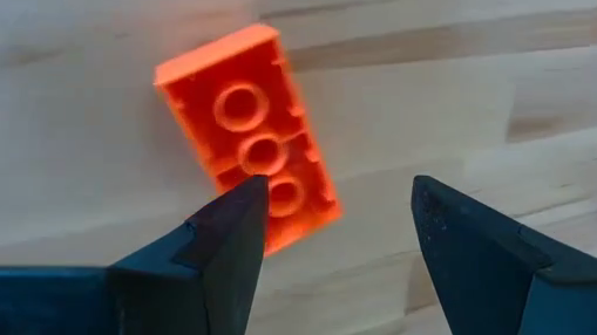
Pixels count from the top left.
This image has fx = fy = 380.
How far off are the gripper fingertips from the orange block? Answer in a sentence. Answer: I'd put it at 0.035 m.
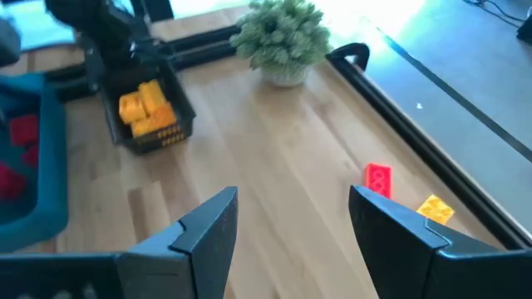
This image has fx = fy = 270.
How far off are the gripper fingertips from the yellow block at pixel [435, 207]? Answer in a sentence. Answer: I'd put it at 0.311 m.
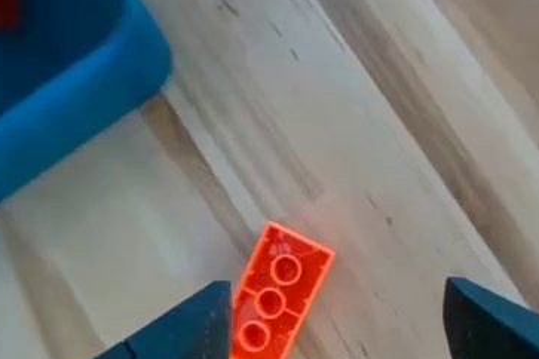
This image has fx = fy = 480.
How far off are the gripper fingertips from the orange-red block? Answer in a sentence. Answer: I'd put it at 0.105 m.
